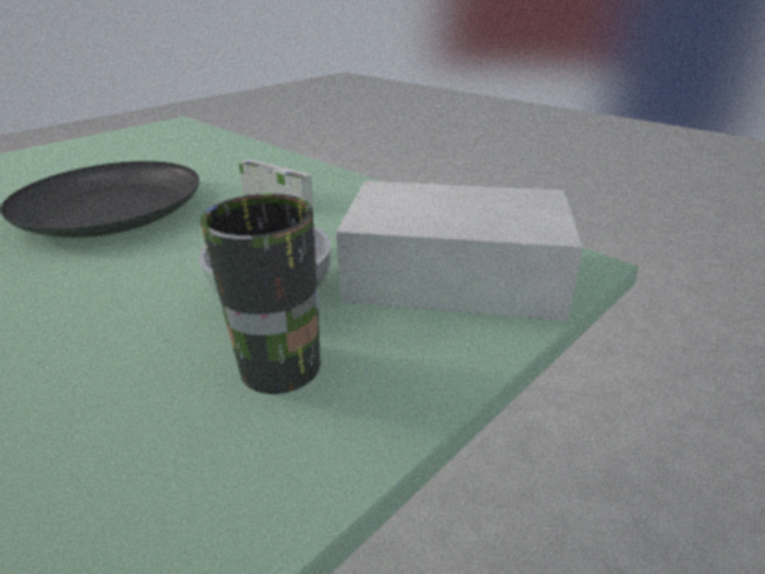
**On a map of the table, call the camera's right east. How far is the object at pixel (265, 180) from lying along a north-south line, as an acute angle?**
Around 53 degrees

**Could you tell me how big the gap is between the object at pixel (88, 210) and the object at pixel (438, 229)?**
Around 0.273m

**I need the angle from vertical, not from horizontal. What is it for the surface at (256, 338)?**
Around 3 degrees

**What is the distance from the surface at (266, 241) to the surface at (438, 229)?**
Around 0.210m

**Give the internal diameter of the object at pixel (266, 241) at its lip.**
Around 0.077m

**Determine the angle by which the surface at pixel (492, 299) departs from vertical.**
Around 0 degrees

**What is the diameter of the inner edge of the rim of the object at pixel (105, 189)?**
Around 0.264m

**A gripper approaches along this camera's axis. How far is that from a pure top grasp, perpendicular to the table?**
Around 58 degrees

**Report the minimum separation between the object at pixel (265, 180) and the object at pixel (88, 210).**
Around 0.062m

